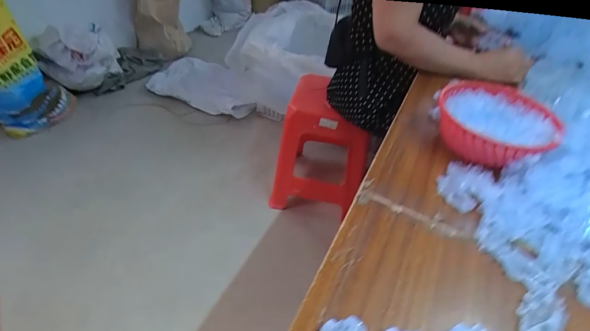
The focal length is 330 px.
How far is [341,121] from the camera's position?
39.45 inches

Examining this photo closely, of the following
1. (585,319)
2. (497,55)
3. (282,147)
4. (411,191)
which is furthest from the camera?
(282,147)

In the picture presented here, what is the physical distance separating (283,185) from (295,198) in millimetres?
69

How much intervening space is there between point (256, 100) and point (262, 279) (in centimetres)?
102.3

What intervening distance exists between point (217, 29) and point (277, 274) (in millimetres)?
1381

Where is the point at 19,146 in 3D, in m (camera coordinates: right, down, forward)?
(-1.226, -0.083, 1.459)

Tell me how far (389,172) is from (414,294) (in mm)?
209

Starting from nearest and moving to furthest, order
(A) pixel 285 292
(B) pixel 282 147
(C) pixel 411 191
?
(C) pixel 411 191 < (A) pixel 285 292 < (B) pixel 282 147

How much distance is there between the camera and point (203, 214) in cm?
146.6

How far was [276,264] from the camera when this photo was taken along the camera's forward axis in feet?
3.688

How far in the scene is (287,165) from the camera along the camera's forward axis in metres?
1.186

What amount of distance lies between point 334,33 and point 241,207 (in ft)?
2.379

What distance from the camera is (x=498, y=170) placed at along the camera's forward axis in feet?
1.804

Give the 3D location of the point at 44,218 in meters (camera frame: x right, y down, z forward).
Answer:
(-1.082, 0.231, 1.418)

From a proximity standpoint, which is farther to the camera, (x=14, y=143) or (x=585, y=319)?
(x=14, y=143)

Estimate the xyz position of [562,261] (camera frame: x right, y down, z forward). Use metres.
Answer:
(0.351, 0.126, 0.430)

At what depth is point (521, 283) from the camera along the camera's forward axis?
1.355 ft

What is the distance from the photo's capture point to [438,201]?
1.670 ft

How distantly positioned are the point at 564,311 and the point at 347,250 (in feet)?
0.843

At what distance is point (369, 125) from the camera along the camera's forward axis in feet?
3.079

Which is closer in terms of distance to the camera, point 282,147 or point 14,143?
point 282,147

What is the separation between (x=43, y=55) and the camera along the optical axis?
4.465 ft

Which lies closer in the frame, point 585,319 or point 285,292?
point 585,319
